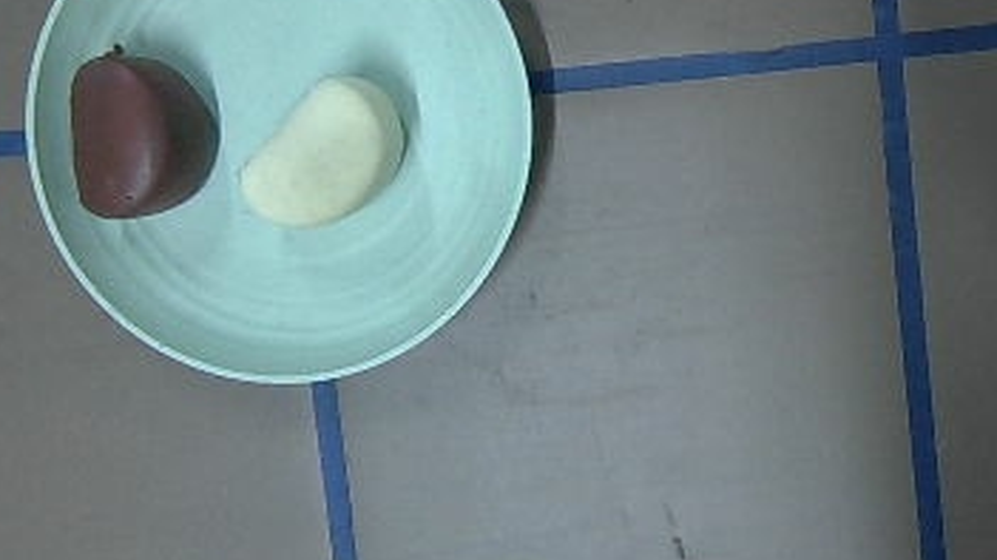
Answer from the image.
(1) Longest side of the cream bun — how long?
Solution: Looks like 6.4 cm.
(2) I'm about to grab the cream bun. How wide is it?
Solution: It measures about 4.3 cm.
